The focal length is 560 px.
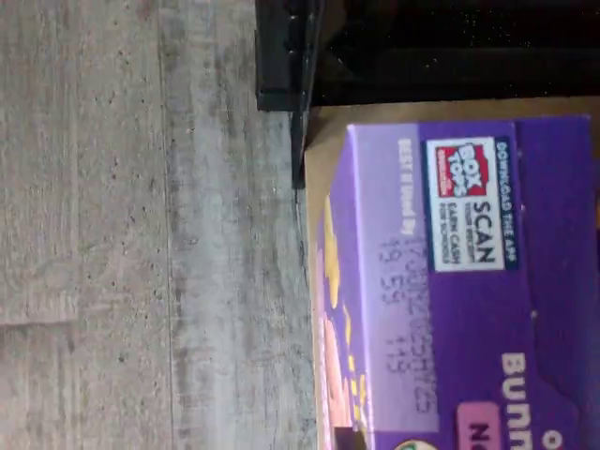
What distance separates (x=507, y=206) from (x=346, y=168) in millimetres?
32

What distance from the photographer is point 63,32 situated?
0.386 m

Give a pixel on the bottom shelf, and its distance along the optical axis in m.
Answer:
[323,141], 0.311 m

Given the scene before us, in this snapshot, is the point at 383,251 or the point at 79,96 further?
the point at 79,96

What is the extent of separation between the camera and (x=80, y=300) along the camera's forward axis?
0.364m

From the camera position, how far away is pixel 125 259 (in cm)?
36.9

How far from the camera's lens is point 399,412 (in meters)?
0.101

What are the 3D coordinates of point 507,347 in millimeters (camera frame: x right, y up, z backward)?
(36, -20, -102)

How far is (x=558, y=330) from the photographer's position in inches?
4.04

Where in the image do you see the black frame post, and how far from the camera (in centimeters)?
(282, 56), 31.5 centimeters

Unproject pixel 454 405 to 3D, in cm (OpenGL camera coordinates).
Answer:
(2.6, -3.0, -10.1)

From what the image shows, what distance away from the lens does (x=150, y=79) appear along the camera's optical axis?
38.6cm

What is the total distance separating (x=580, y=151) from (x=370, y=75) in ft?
0.581

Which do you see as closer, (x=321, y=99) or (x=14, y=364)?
(x=321, y=99)

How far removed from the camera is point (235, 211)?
1.242 feet

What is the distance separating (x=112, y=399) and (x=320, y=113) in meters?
0.219

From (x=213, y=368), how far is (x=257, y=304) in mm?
50

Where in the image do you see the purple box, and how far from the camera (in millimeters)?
(469, 292), 103 millimeters

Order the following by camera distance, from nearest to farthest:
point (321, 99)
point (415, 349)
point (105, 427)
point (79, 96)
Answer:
point (415, 349), point (321, 99), point (105, 427), point (79, 96)

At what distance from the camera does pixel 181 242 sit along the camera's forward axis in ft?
1.225
